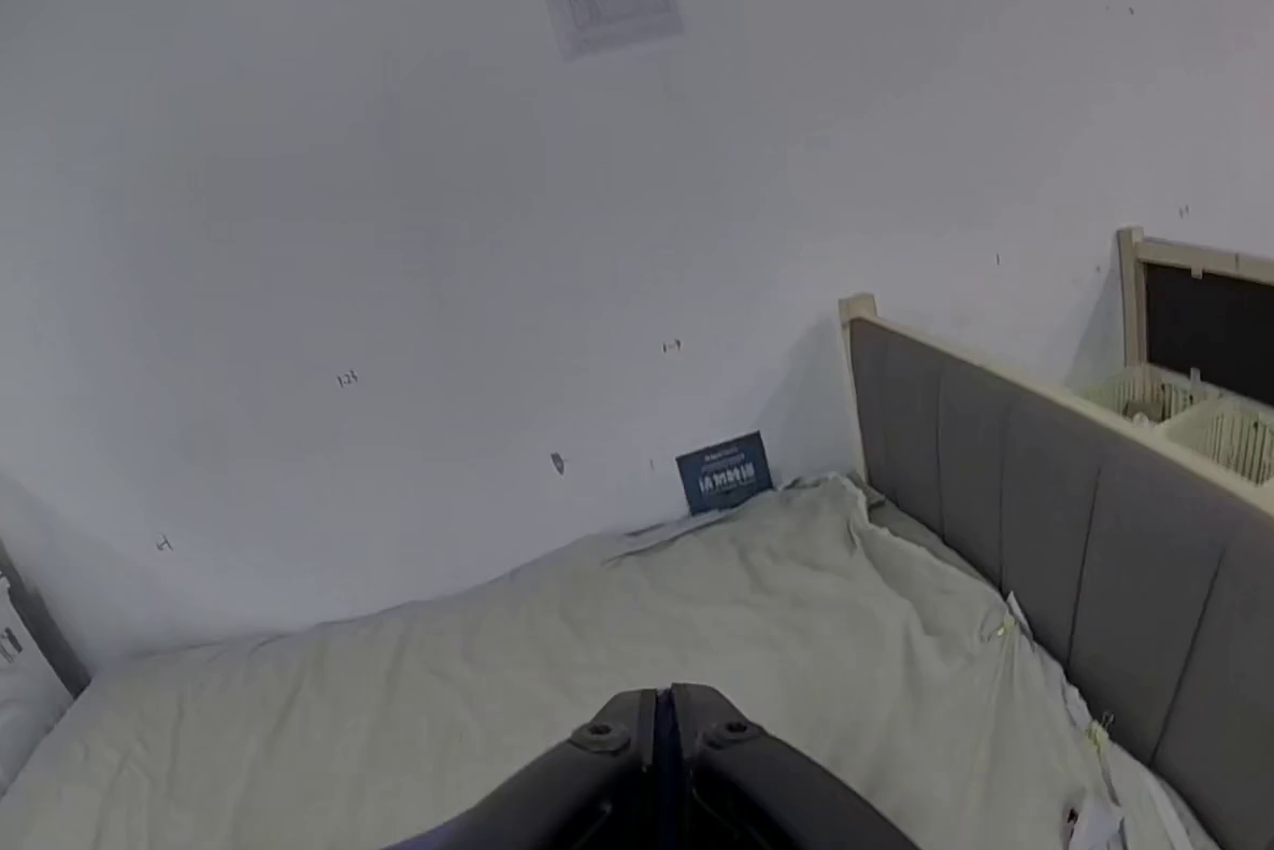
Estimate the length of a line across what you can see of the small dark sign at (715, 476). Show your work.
Physical size ~ 17.7 cm
Opposite edges: (683, 486), (767, 463)
Size in pixels = sqrt((767 - 683)**2 + (486 - 463)**2) = 87 px
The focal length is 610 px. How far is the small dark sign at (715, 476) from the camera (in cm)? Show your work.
Depth = focal length * physical size / size in pixels = 610 * 17.7 / 87 = 124.1 cm
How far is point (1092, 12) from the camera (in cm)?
102.1
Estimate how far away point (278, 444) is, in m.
1.055
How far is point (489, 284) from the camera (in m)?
1.041
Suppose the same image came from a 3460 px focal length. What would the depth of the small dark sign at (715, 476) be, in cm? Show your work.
Depth = focal length * physical size / size in pixels = 3460 * 17.7 / 87 = 703.9 cm
